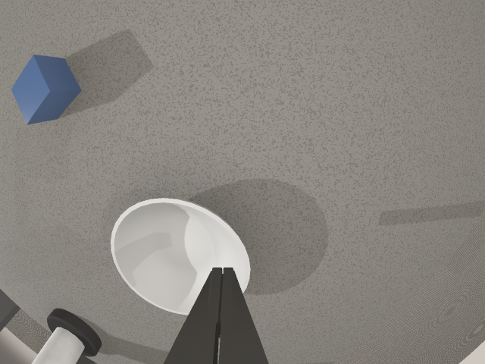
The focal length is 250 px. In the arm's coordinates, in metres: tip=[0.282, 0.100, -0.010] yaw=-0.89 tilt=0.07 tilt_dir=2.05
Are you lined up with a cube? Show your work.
Cube: pixel (45, 89)
Where the gripper would land: (230, 236)
Offset right in the image: about -0.123 m
Offset up in the image: about 0.114 m
Image right, in the arm's axes = (cos(yaw), sin(yaw)) = (cos(-0.89), sin(-0.89)) = (0.629, -0.777)
Image up, in the arm's axes = (-sin(yaw), cos(yaw)) = (0.777, 0.629)
Move = offset right * image right + offset up * image up = -0.123 * (0.629, -0.777) + 0.114 * (0.777, 0.629) = (0.011, 0.167) m
New position = tip + move = (0.282, 0.100) + (0.011, 0.167) = (0.293, 0.267) m
Distance to move = sqrt(0.011^2 + 0.167^2) = 0.167 m
Lined up (within 0.02 m)? 0.167 >= 0.02, so no
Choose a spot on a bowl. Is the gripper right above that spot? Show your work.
Bowl: pixel (174, 251)
Where the gripper would land: (230, 236)
Offset right in the image: about -0.048 m
Offset up in the image: about -0.024 m
Image right, in the arm's axes = (cos(yaw), sin(yaw)) = (cos(-0.89), sin(-0.89)) = (0.629, -0.777)
Image up, in the arm's axes = (-sin(yaw), cos(yaw)) = (0.777, 0.629)
Move = offset right * image right + offset up * image up = -0.048 * (0.629, -0.777) + (-0.024) * (0.777, 0.629) = (-0.049, 0.022) m
New position = tip + move = (0.282, 0.100) + (-0.049, 0.022) = (0.233, 0.122) m
Distance to move = sqrt((-0.049)^2 + 0.022^2) = 0.054 m
Lined up (within 0.02 m)? 0.054 >= 0.02, so no
